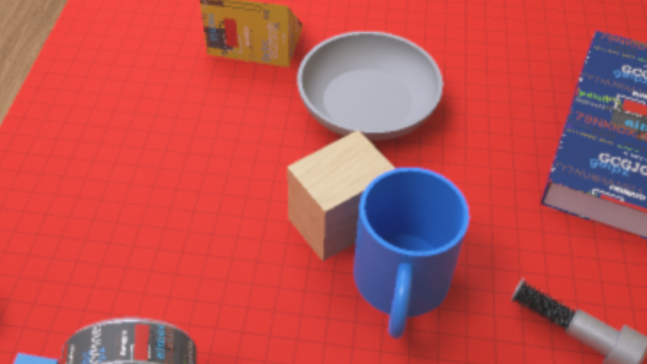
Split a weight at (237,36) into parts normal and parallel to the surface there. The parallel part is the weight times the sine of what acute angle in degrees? 90
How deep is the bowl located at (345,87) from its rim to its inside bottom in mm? 26
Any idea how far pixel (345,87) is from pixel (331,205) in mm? 187
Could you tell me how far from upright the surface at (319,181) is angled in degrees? 90
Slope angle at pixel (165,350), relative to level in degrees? 40
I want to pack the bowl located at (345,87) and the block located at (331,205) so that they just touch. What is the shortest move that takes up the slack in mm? 28
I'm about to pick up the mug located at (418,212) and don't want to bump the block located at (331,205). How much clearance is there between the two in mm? 5
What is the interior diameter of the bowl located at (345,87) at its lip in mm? 119
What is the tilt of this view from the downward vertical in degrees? 38
